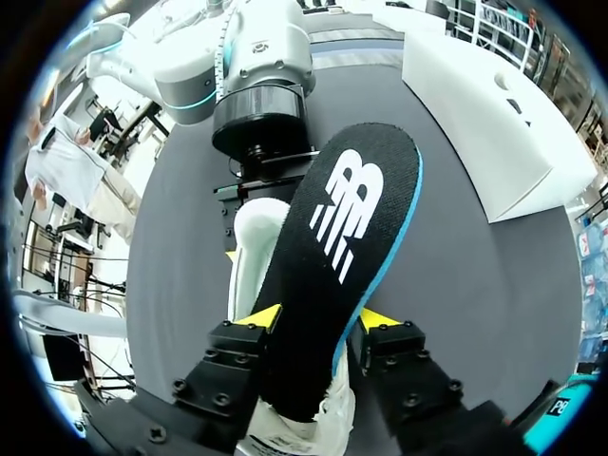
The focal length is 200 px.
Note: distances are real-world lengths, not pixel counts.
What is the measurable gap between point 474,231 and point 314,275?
22.8 centimetres

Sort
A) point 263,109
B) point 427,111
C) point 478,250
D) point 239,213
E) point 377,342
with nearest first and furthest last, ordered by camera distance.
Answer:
point 377,342 → point 263,109 → point 239,213 → point 478,250 → point 427,111

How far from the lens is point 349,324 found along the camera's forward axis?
8.6 centimetres

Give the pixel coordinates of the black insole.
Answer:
(342, 247)

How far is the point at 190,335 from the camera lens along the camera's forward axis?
0.715 feet

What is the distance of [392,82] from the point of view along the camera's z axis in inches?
12.98

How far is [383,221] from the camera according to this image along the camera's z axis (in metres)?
0.081

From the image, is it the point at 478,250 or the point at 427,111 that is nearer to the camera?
the point at 478,250

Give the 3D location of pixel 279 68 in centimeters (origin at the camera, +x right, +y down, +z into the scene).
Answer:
(-3.6, -15.3, 13.6)

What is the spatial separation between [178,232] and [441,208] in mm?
406

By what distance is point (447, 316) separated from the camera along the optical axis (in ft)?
0.578

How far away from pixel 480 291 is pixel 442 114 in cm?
27.7

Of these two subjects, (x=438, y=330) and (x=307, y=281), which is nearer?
(x=307, y=281)

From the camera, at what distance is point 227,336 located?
0.074m

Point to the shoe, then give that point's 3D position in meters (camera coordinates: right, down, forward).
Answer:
(251, 256), at (-0.049, 0.017, 0.138)

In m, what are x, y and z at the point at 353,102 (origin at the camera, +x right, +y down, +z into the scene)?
(0.067, -0.250, 0.316)

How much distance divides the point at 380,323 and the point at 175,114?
349 mm

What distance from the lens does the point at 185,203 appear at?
303mm

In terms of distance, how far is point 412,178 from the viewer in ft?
0.251
